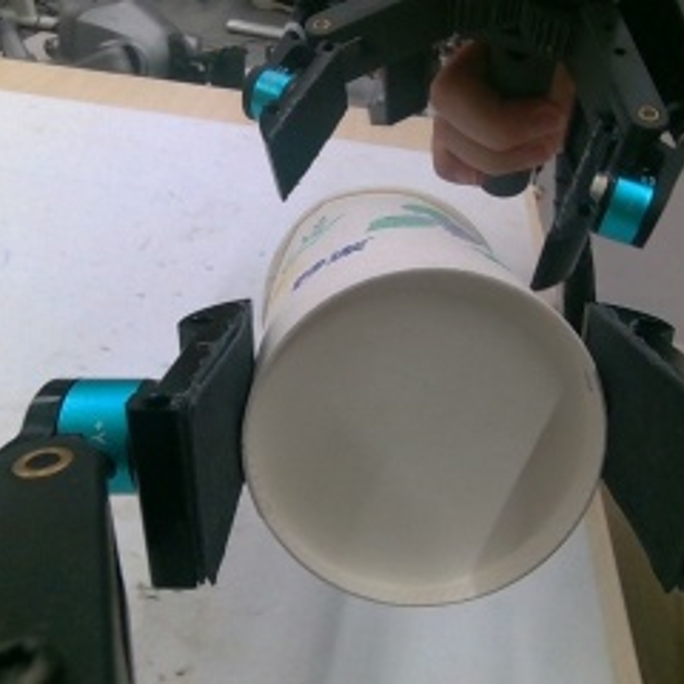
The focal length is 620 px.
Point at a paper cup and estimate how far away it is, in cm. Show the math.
Location: (426, 414)
Opposite edges: (259, 374), (601, 431)
Size in the image = √((601 − 259)² + (431 − 374)²) = 347 px
Real size ≈ 5.0 cm
Distance from the camera = focal length × real size ÷ size in the image = 620 × 5.0 ÷ 347 = 8.9 cm
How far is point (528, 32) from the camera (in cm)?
18.6
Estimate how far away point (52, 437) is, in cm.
7.3
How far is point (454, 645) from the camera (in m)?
0.214
